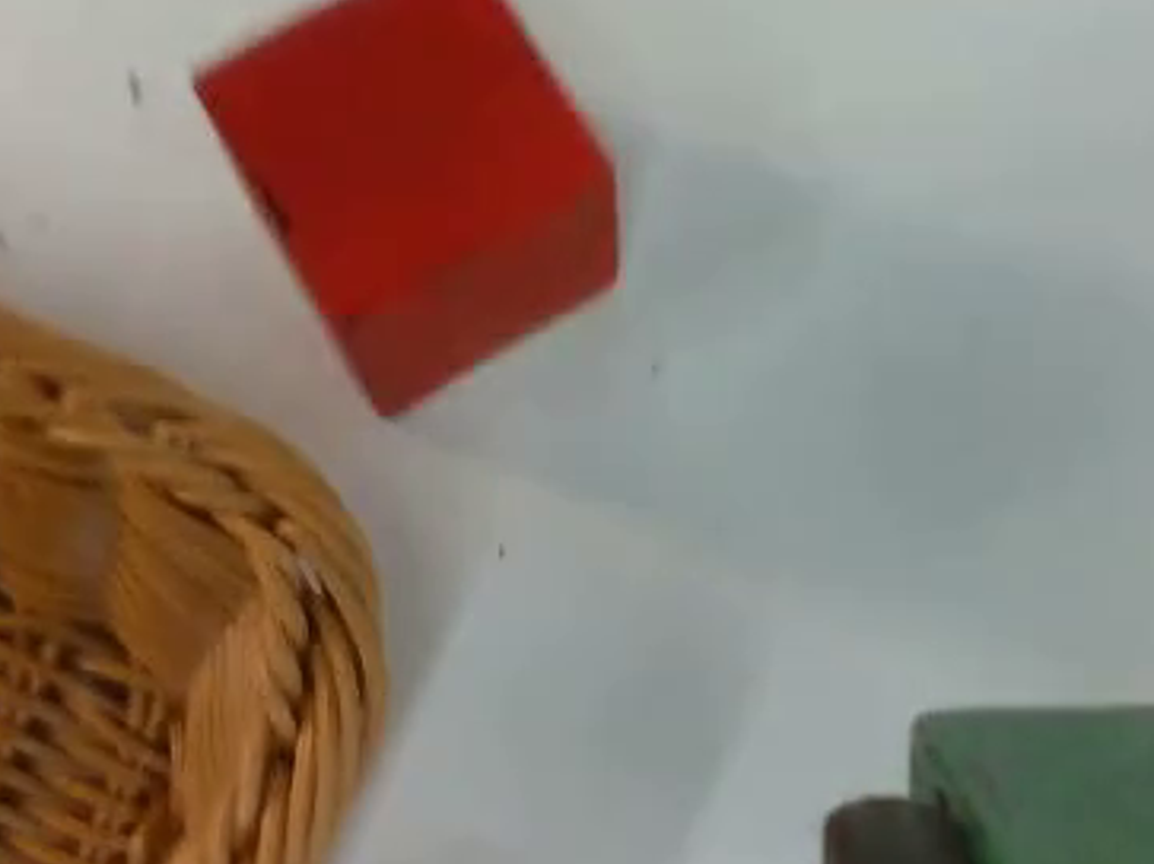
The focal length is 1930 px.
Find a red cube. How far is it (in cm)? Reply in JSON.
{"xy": [430, 182], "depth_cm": 29.1}
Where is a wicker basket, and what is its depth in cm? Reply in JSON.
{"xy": [1, 681], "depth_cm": 31.0}
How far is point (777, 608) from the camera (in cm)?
32.5
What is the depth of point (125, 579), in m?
0.289
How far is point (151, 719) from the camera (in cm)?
30.9
